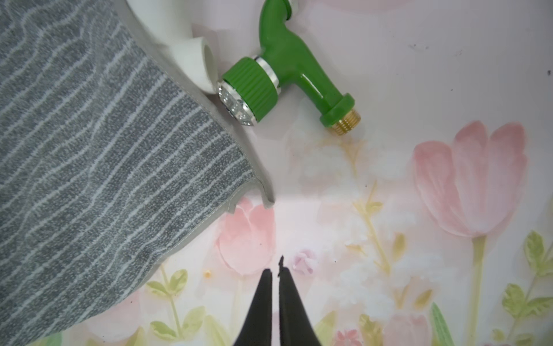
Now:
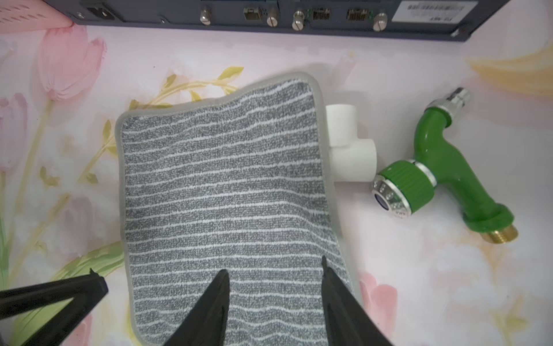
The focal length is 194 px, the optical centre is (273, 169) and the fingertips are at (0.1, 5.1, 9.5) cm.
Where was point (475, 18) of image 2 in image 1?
out of view
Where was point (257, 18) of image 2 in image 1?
out of view
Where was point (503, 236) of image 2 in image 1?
[346, 124]
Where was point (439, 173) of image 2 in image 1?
[282, 68]
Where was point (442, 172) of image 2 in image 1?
[285, 67]
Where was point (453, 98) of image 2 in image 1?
out of view
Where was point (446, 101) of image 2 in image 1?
out of view
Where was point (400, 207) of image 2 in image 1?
[243, 114]
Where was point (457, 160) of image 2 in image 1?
[299, 51]
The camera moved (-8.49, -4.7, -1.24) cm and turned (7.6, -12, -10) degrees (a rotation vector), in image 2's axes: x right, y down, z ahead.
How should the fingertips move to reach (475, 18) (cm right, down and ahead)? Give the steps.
Match in image 1: out of view, so can't triangulate
Depth by eye ≈ 15.0 cm
Right of the camera ≈ 15.7 cm
Down from the camera ≈ -10.9 cm
Offset = (right, down, depth) − fingertips = (15.7, -10.9, 15.0) − (0.1, 5.1, 9.5) = (15.6, -16.0, 5.5) cm
Between the fingers? no
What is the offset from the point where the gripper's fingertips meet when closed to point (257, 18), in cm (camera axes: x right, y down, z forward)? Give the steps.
Match in image 1: out of view, so can't triangulate
Depth by eye ≈ 18.6 cm
Right of the camera ≈ -1.6 cm
Down from the camera ≈ -13.5 cm
Offset = (right, down, depth) − fingertips = (-1.6, -13.5, 18.6) − (0.1, 5.1, 9.5) = (-1.7, -18.6, 9.1) cm
Between the fingers? no
